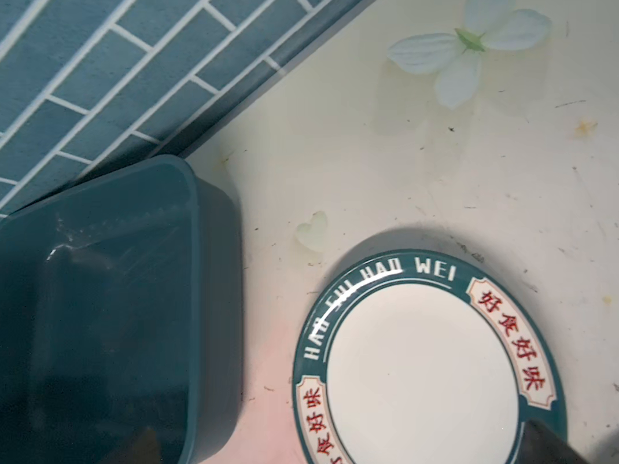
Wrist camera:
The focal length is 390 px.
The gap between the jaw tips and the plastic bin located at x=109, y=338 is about 42.7 cm.
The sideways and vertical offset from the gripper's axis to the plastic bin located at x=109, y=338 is 24.8 cm to the left and 22.0 cm down.
